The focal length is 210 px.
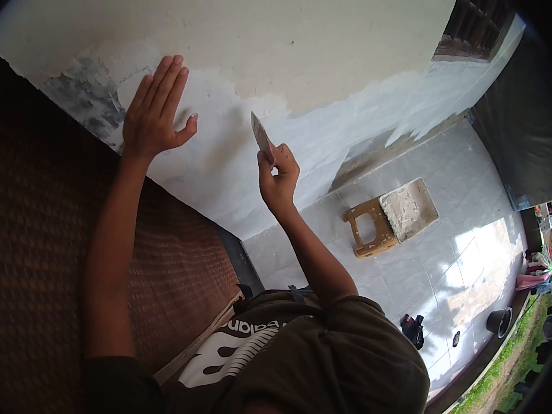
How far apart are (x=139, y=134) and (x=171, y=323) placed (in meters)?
0.472

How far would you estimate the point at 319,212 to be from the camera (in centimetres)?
158.6

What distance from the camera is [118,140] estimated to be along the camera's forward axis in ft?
0.887

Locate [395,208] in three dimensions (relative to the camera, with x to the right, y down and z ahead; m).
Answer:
(0.679, 0.005, 1.060)

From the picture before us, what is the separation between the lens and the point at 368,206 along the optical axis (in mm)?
1207

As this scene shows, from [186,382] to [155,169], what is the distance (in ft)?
1.354

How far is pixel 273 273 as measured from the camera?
1403 millimetres

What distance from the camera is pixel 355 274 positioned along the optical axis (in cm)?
141.9

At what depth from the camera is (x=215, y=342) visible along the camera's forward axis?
0.281m

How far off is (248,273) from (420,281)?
4.730 ft

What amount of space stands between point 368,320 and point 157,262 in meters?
0.603

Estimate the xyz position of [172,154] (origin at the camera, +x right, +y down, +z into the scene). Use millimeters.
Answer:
(-210, -111, 390)

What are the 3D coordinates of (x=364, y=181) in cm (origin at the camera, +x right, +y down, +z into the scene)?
(74.1, -21.7, 165.2)

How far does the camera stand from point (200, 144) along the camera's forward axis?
411 millimetres

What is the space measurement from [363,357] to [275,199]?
0.280 metres

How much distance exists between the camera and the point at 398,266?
1429 mm

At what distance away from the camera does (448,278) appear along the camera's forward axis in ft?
4.610

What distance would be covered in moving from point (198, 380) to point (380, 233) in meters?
1.154
